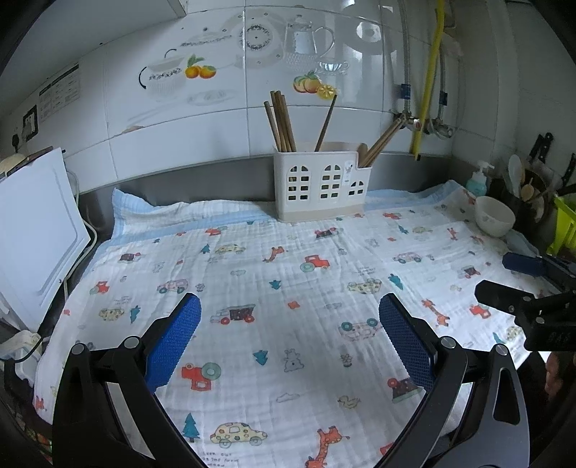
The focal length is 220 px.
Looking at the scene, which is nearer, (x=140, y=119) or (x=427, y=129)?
(x=140, y=119)

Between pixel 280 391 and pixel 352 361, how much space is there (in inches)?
3.15

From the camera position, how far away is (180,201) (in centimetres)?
45.1

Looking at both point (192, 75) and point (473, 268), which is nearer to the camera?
point (473, 268)

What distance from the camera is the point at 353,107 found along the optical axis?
1.468 ft

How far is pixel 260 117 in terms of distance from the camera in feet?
1.38

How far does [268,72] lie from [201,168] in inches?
9.74

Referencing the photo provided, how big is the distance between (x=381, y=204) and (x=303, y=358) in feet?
1.36

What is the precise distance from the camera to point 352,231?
40.7cm

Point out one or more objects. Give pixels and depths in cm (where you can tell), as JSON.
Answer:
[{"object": "single stick", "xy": [326, 122]}, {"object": "white plastic utensil caddy", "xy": [322, 183], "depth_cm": 40.0}, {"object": "wooden spoon", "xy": [361, 151]}, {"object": "tabletop", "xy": [198, 258], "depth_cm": 34.2}, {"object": "white cloth", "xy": [288, 288], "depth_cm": 29.3}]

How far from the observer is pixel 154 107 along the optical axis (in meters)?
0.34

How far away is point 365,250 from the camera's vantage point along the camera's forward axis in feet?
1.17

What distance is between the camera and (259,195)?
49.0 centimetres

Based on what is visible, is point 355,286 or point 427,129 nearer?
point 355,286

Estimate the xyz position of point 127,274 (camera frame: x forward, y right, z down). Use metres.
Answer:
(0.302, -0.279, 0.073)

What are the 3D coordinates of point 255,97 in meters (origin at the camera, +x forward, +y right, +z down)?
(0.394, -0.073, -0.279)

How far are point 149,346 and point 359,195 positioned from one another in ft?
1.46

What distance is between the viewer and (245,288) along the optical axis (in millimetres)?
291
